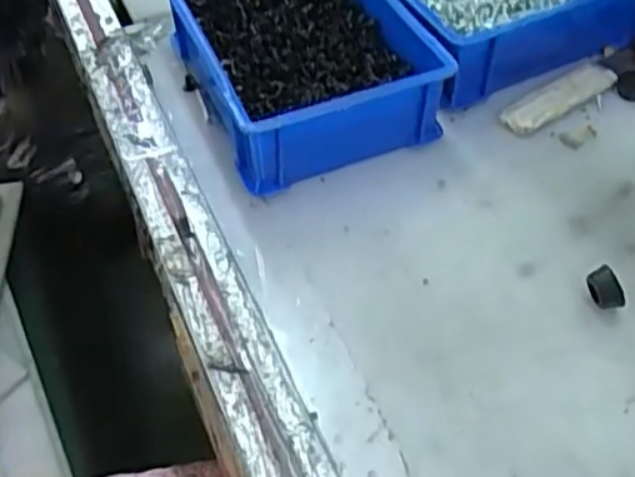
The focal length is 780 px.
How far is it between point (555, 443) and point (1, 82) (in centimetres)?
115.3

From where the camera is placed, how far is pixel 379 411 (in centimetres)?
40.9

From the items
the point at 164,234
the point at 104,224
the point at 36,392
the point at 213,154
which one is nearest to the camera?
the point at 164,234

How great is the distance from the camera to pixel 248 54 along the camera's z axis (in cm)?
54.1

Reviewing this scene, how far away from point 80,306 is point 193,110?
90.1cm

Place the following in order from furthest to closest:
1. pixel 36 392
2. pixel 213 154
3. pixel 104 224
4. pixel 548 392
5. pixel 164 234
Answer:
pixel 104 224 → pixel 36 392 → pixel 213 154 → pixel 164 234 → pixel 548 392

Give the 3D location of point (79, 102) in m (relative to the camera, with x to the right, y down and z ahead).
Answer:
(-0.416, -0.238, 1.340)

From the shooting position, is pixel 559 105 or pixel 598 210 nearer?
pixel 598 210

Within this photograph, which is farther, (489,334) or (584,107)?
(584,107)

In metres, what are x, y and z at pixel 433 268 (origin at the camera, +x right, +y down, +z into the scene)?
(0.068, 0.017, 0.464)

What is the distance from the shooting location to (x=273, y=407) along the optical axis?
409 mm

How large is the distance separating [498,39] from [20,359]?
829 millimetres

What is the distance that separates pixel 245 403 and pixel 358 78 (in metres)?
0.224

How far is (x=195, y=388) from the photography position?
1.460ft

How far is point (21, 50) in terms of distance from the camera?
1160 millimetres

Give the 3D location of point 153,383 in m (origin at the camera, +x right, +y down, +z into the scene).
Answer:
(-0.287, 0.250, 1.383)

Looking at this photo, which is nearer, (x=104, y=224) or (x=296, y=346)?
(x=296, y=346)

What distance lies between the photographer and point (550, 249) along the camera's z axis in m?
0.475

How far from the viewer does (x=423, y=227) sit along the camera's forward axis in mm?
486

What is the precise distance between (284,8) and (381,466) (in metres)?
0.343

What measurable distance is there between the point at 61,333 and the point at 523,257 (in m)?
1.082

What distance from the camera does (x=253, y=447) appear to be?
394mm

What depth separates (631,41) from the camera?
603mm
